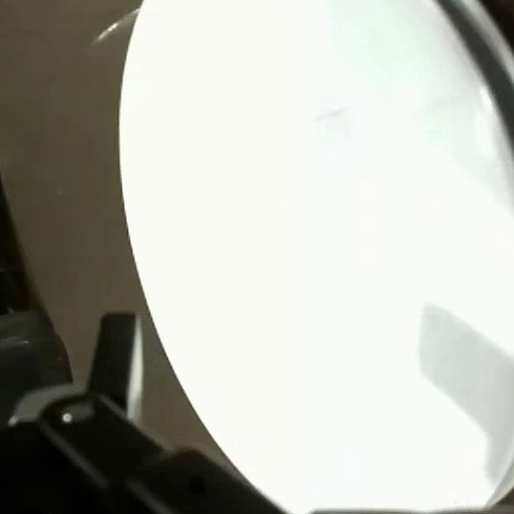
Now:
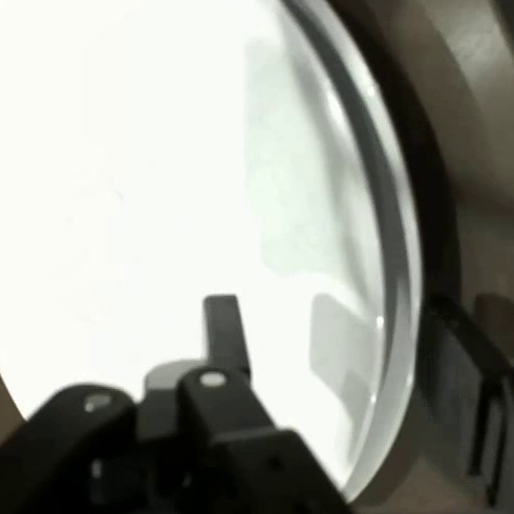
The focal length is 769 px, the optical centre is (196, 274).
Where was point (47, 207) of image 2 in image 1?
[195, 183]
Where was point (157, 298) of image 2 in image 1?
[292, 280]
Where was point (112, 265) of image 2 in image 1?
[252, 244]
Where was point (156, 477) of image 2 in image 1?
on the gripper
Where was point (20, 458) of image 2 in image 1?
on the gripper
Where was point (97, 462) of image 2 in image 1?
on the gripper
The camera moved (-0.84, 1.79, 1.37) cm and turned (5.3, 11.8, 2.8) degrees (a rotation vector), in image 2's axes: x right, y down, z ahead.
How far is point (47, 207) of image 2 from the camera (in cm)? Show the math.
In image 1: (195, 183)
Lens distortion: small
With the camera's turn undone = (195, 183) rotated by (-5.3, -11.8, -2.8) degrees = (32, 258)
Disparity in y = 258 - 207 = 51 px
Pixels from centre = 258 - 274 = -16 px
Depth = (focal length × move down - pixels from centre × move ahead) / disparity = (769 × 1.79 - (-16) × 1.37) / 51 = (1376.51 - (-21.92)) / 51 = 1398.43 / 51 = 27.4 cm
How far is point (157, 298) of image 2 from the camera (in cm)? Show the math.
In image 1: (292, 280)
Lens distortion: small
With the camera's turn undone = (292, 280) rotated by (-5.3, -11.8, -2.8) degrees = (135, 351)
Disparity in y = 351 - 298 = 53 px
Pixels from centre = 351 - 274 = 77 px
Depth = (focal length × move down - pixels from centre × move ahead) / disparity = (769 × 1.79 - 77 × 1.37) / 53 = (1376.51 - 105.49) / 53 = 1271.02 / 53 = 24.0 cm
